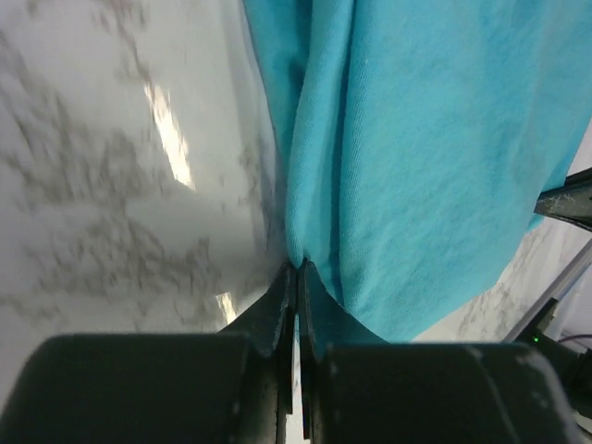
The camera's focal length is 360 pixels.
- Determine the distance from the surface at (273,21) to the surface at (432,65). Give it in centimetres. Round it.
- 7 cm.
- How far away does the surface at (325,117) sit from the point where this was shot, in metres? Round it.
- 0.12 m.
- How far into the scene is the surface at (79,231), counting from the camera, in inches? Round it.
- 4 in.
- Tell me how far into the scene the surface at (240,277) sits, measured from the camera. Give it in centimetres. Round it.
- 14 cm.
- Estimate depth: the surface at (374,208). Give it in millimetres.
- 154 mm.
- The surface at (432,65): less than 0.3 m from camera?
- Yes.
